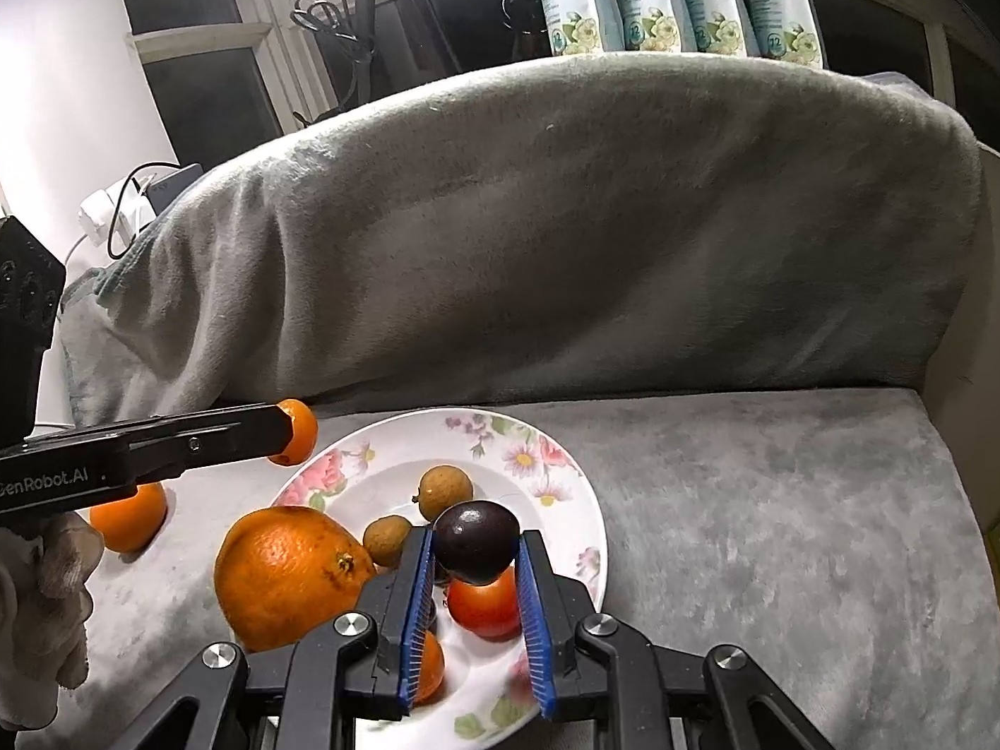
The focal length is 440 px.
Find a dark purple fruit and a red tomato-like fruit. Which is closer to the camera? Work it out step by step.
Dark purple fruit: at (477, 541), depth ≈ 11.0 cm
Red tomato-like fruit: at (486, 606), depth ≈ 15.3 cm
Comparison: 11.0 < 15.3
Closer: dark purple fruit
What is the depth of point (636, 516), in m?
0.193
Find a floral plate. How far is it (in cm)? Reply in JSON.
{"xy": [572, 508], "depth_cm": 17.5}
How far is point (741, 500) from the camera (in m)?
0.179
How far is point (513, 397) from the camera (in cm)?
28.0
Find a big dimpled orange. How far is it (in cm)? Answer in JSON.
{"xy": [289, 575], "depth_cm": 14.2}
